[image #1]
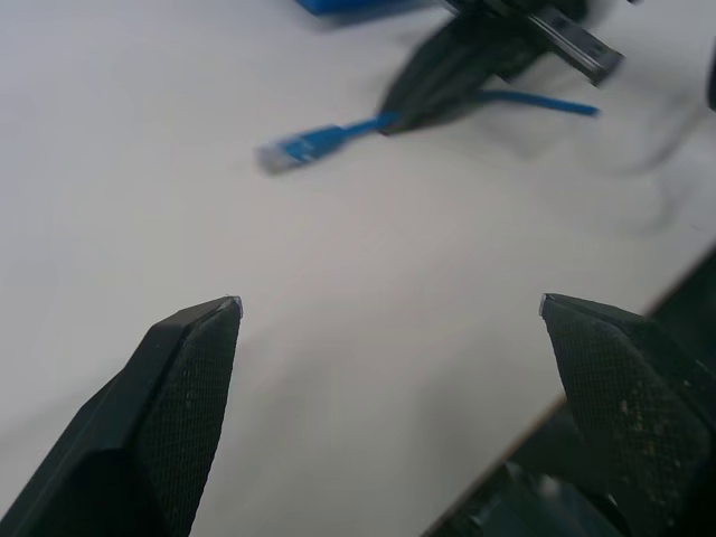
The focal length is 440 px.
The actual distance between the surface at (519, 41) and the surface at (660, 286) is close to 13.6 cm.
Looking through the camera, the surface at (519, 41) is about 21.8 cm away.
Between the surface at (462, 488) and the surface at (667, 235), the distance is 17.3 cm.
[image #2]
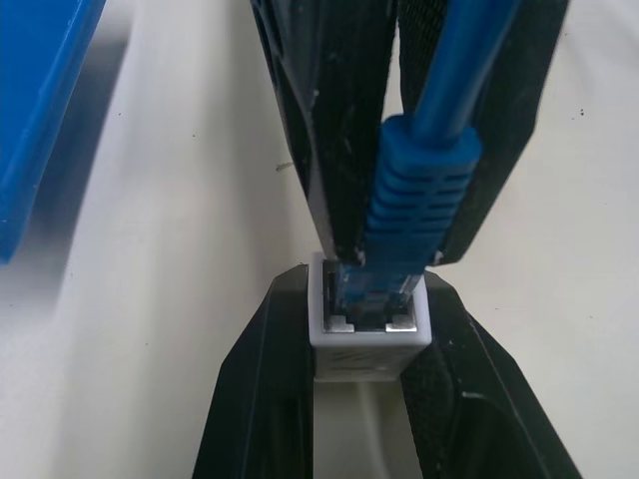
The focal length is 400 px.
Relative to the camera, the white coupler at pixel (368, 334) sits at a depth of 6.7 cm.
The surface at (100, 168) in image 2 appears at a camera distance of 13.4 cm.
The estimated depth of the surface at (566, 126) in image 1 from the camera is 25.8 cm.
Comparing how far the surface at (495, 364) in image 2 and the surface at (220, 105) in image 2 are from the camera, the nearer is the surface at (495, 364) in image 2.
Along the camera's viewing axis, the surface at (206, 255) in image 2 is 11.4 cm out.
